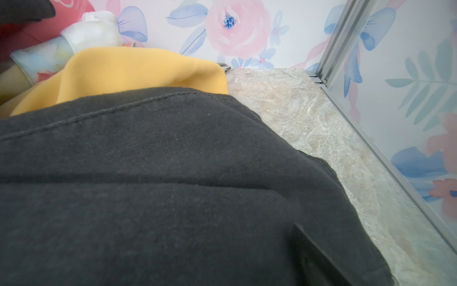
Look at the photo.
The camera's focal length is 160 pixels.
How far must the jaws travel forward to reach the level of the cloth at 100,70? A rough figure will do. Answer: I'd say 6 centimeters.
The cloth at 100,70 — how much sideways and how much up or down to line up? A rough figure will do. Answer: That's 8 centimeters left and 8 centimeters up.
